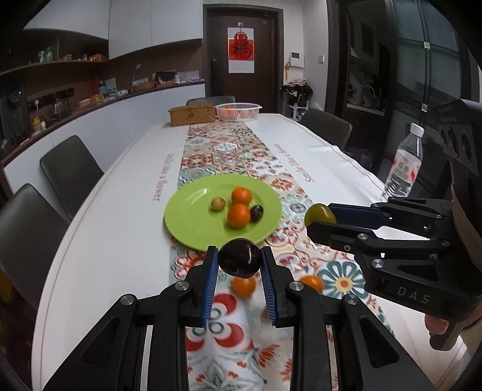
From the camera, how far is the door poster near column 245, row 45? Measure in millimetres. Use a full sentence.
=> The z-distance from the camera to the door poster near column 245, row 45 is 1681 mm.
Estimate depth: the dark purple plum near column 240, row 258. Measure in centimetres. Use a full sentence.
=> Measured from the camera, the dark purple plum near column 240, row 258 is 11.3 cm away.
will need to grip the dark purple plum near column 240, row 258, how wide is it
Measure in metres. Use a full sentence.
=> The breadth of the dark purple plum near column 240, row 258 is about 0.028 m.
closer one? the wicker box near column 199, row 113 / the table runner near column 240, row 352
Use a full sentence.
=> Of the wicker box near column 199, row 113 and the table runner near column 240, row 352, the lower depth value goes to the table runner.
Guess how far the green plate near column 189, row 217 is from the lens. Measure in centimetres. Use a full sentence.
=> The distance from the camera to the green plate near column 189, row 217 is 33.6 cm.
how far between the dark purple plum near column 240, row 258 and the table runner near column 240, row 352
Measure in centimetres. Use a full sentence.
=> Going straight from the dark purple plum near column 240, row 258 to the table runner near column 240, row 352 covers 14.5 cm.
